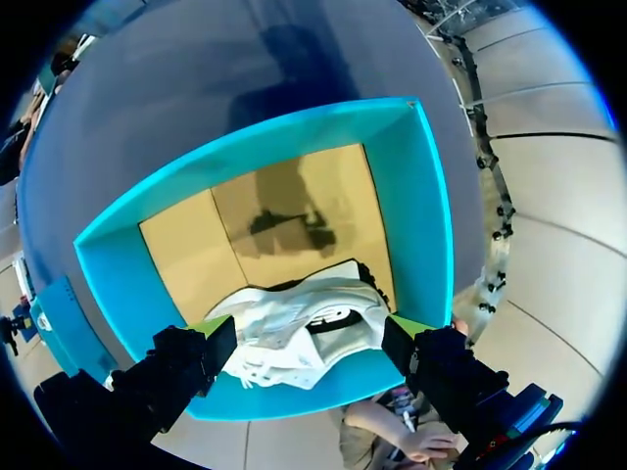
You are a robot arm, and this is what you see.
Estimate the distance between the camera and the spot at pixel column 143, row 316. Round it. The estimated depth of the spot at pixel column 143, row 316 from the camera is 0.20 m.
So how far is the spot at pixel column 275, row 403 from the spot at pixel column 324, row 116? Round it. The distance separating the spot at pixel column 275, row 403 and the spot at pixel column 324, row 116 is roughly 0.31 m.
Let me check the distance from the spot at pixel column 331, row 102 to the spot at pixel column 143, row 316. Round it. In the real scene, the spot at pixel column 331, row 102 and the spot at pixel column 143, row 316 are separated by 0.39 m, point to point.
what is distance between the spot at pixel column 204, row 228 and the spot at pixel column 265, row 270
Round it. The spot at pixel column 265, row 270 lies at a distance from the spot at pixel column 204, row 228 of about 0.10 m.
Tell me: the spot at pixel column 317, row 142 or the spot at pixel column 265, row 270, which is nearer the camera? Of the spot at pixel column 317, row 142 and the spot at pixel column 265, row 270, the one in front from the camera's view is the spot at pixel column 317, row 142.
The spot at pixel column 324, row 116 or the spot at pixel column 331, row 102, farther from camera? Ranking the spot at pixel column 324, row 116 and the spot at pixel column 331, row 102 by depth, the farther comes out as the spot at pixel column 331, row 102.
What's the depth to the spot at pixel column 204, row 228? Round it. The spot at pixel column 204, row 228 appears at a camera distance of 0.26 m.
